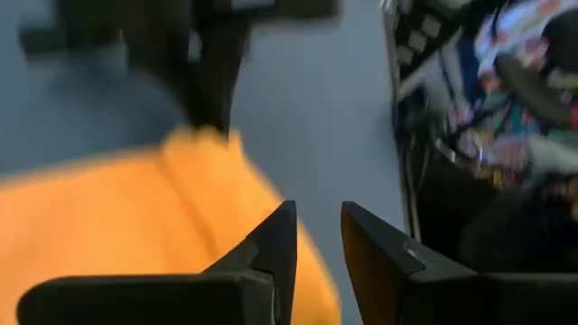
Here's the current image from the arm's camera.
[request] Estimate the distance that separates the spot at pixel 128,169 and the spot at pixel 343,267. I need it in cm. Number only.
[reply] 16.2
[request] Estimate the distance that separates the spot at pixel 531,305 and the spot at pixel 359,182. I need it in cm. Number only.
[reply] 23.8
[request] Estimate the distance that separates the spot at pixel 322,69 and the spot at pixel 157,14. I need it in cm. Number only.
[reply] 21.6
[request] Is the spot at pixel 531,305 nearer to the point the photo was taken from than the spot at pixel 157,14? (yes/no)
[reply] Yes.
